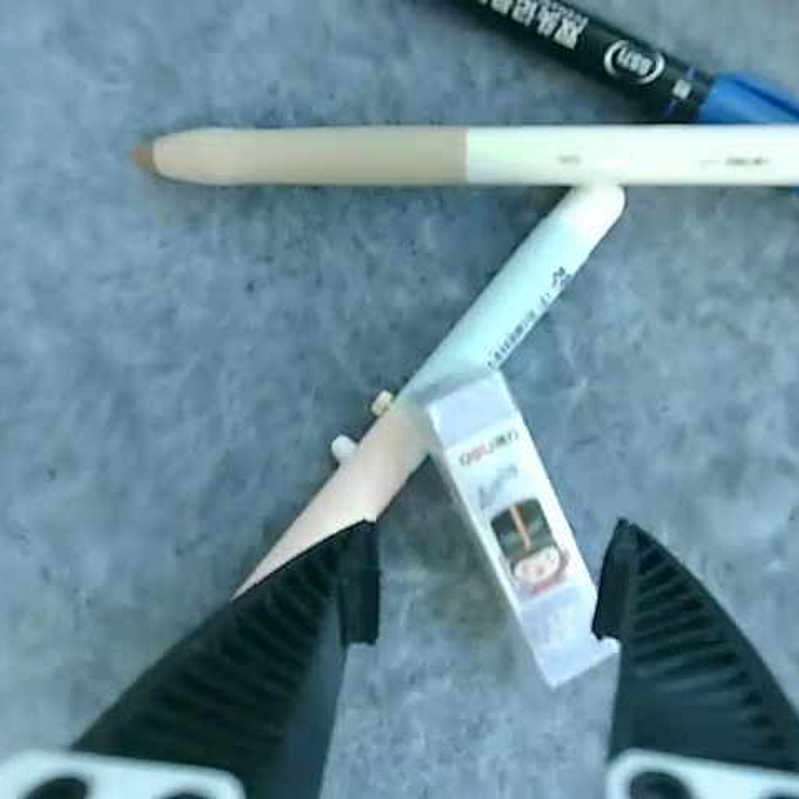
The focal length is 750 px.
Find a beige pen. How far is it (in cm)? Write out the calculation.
Location: (483, 155)
Edge pixels: (512, 127), (512, 185)
Apparent size = 185 - 127 = 58 px
True size ≈ 1.1 cm
Distance from the camera = focal length · true size / apparent size = 750 · 1.1 / 58 = 14.2 cm
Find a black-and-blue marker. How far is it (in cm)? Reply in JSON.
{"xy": [683, 67], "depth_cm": 14.8}
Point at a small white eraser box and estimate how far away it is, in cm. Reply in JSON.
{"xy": [525, 550], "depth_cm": 14.0}
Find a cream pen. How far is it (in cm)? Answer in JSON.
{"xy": [458, 358], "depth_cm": 14.7}
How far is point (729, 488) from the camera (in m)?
0.158
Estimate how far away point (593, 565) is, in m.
0.156
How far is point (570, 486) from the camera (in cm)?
15.6
